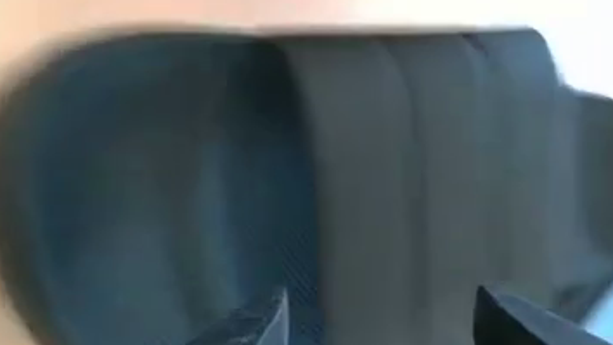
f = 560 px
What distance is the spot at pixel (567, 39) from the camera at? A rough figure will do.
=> 0.28 m.
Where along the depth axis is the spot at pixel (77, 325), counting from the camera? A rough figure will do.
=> 0.12 m.
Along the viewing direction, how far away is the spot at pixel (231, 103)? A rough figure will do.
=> 0.14 m.
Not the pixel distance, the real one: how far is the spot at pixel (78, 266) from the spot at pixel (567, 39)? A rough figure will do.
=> 0.26 m.
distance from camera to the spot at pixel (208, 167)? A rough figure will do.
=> 0.14 m.
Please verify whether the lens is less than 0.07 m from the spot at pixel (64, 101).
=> Nope.
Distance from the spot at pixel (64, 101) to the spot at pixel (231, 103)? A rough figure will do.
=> 0.04 m.
